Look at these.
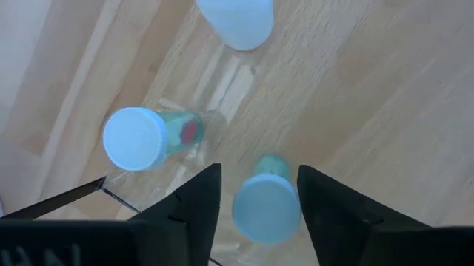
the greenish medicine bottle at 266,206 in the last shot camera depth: 3.6 in
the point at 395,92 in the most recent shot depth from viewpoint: 5.4 in
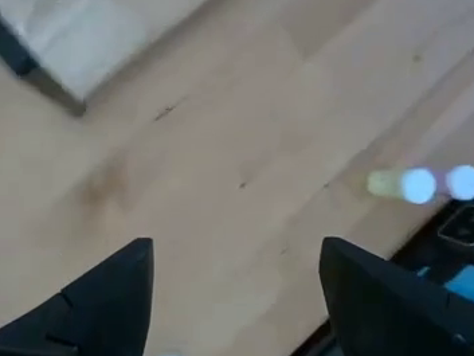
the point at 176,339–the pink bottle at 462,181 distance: 10.4 in
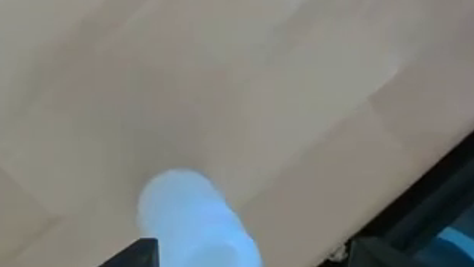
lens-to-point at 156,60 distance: 7.3 in
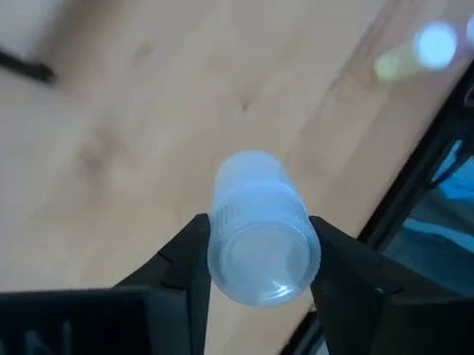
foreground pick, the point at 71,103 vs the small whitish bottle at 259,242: the small whitish bottle at 259,242
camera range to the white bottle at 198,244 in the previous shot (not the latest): 5.6 in
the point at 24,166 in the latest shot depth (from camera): 9.3 in
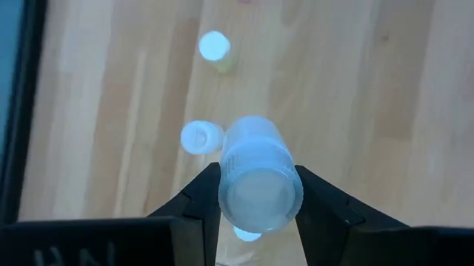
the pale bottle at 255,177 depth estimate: 3.4 in
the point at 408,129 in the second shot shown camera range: 16.4 in
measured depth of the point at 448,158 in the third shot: 9.2 in
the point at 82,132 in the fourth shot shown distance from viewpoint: 9.4 in
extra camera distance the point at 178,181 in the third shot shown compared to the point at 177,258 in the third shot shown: 1.8 in
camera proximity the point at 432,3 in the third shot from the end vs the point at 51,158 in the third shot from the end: the point at 51,158 in the third shot from the end
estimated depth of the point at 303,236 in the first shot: 6.1 in
